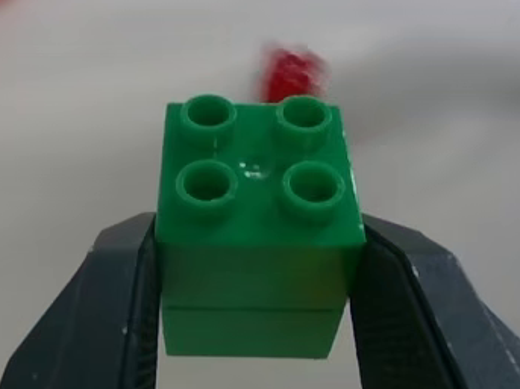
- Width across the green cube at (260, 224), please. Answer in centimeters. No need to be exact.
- It measures about 3 cm.
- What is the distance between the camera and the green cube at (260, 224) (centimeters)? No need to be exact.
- Somewhere near 9 cm.
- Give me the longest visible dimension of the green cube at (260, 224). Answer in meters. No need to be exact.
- 0.05 m end to end.
